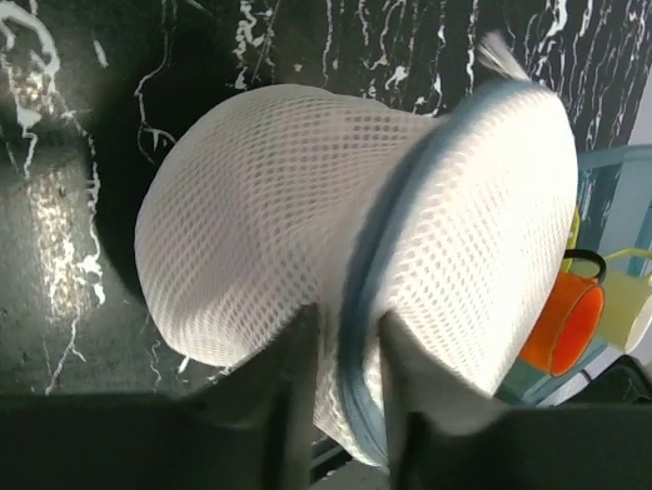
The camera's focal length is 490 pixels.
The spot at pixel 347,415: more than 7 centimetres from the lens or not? yes
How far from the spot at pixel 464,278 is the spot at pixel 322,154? about 6 centimetres
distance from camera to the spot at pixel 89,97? about 22 centimetres
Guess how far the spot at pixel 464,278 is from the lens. about 16 centimetres
